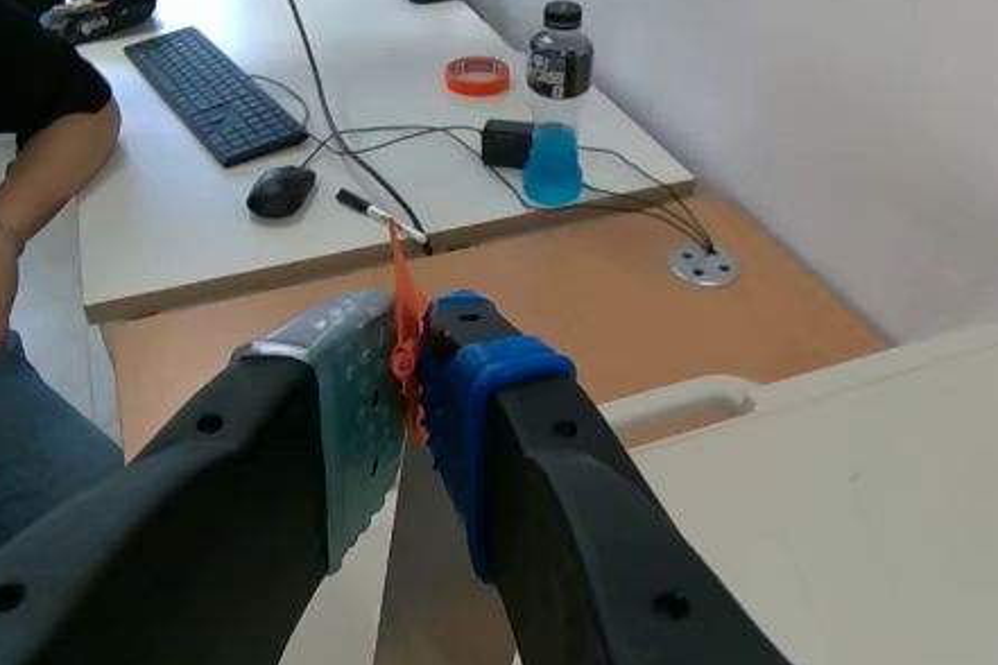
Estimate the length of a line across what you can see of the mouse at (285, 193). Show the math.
Physical span ≈ 6.6 cm
Edge pixels: (250, 193), (311, 193)
Span in pixels = 311 - 250 = 61 px
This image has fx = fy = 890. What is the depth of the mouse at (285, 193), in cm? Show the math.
Depth = focal length × physical span / span in pixels = 890 × 6.6 / 61 = 96.3 cm
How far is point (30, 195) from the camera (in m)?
0.950
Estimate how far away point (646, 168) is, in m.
1.068
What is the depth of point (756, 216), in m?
1.004
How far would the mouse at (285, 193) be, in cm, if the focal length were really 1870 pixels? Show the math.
Depth = focal length × physical span / span in pixels = 1870 × 6.6 / 61 = 202.3 cm
